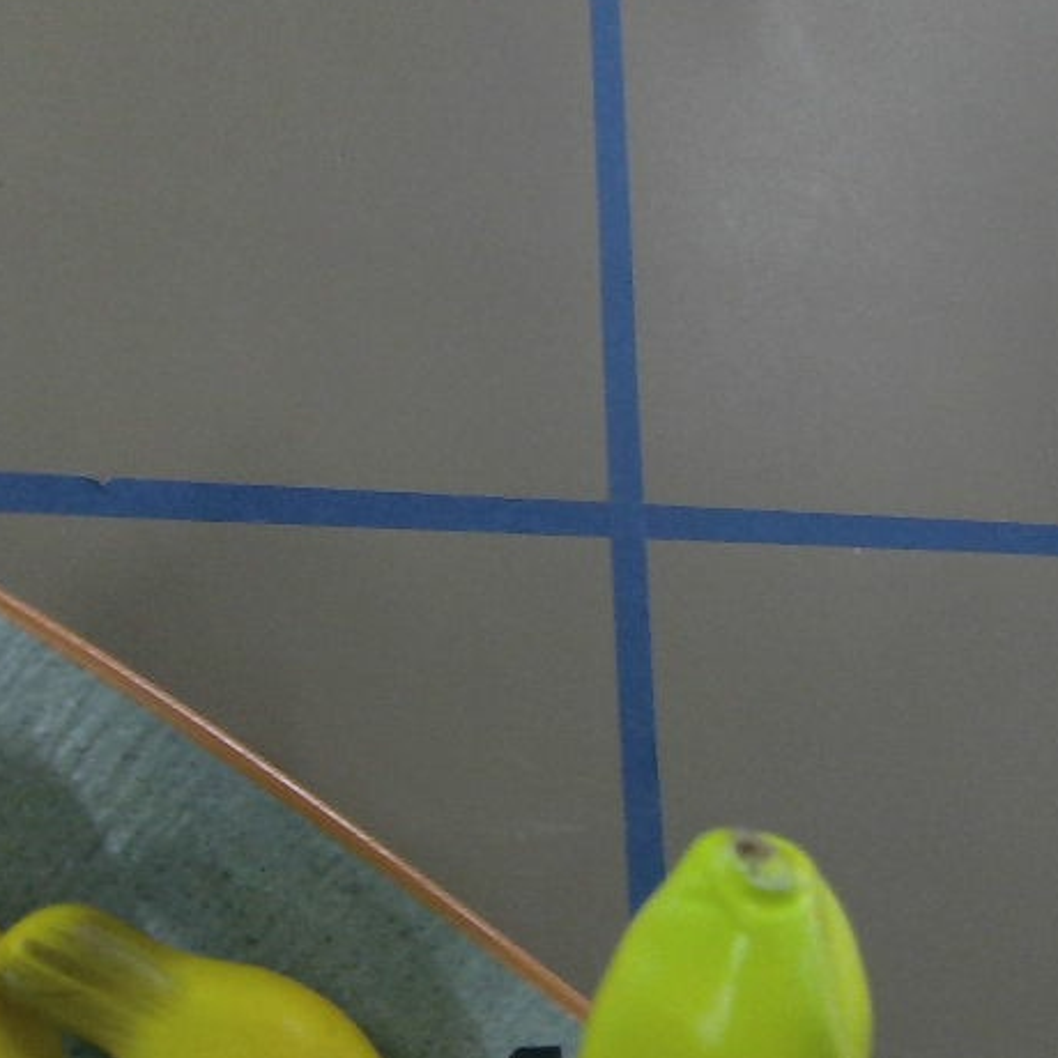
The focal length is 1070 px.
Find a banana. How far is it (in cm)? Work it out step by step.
Location: (734, 976)
Opposite edges: (615, 951), (859, 951)
Span in pixels = 859 - 615 = 244 px
Physical span ~ 3.8 cm
Depth = focal length * physical span / span in pixels = 1070 * 3.8 / 244 = 16.7 cm
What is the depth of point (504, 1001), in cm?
22.9
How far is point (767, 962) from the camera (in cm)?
15.5
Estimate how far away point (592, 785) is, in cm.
27.7
